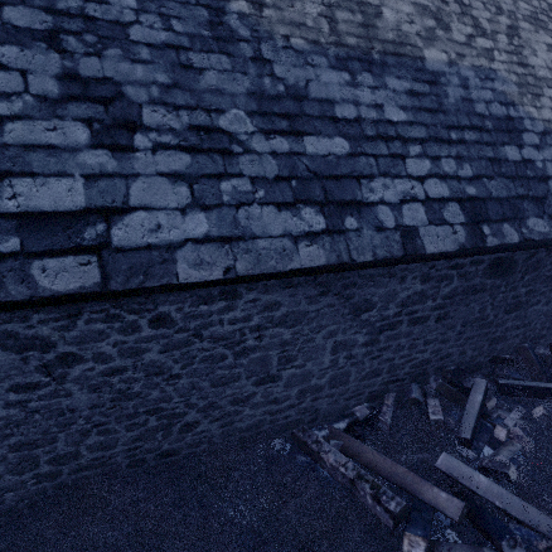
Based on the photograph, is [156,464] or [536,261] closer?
[156,464]

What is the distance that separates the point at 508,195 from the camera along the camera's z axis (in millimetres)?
5113

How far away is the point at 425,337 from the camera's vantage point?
5499 mm

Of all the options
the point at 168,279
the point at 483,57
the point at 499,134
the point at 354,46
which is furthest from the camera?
the point at 483,57

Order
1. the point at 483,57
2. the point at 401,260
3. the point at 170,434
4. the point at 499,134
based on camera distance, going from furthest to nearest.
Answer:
1. the point at 483,57
2. the point at 499,134
3. the point at 170,434
4. the point at 401,260

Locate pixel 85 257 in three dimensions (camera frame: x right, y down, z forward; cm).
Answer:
(-145, -13, 329)

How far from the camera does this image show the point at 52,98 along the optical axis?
360cm

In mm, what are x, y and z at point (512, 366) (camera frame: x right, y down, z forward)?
(4185, 1596, 6676)

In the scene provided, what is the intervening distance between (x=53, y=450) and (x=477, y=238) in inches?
201

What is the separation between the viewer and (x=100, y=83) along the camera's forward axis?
3770 millimetres

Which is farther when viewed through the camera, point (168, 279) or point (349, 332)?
point (349, 332)

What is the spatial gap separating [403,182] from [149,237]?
286cm

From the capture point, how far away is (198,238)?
3.62 m

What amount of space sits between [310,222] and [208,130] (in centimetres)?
130

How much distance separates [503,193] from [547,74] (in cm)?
282

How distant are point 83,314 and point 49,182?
108cm

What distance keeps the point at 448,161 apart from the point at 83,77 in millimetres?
3995

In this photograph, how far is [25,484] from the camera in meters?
4.22

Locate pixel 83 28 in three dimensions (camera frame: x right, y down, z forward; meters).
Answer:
(-1.68, -2.20, 3.88)

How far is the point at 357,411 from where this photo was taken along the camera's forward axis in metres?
5.52

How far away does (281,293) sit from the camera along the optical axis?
164 inches

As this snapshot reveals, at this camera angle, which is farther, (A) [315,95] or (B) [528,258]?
(B) [528,258]

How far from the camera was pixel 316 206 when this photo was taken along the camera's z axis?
13.5 feet
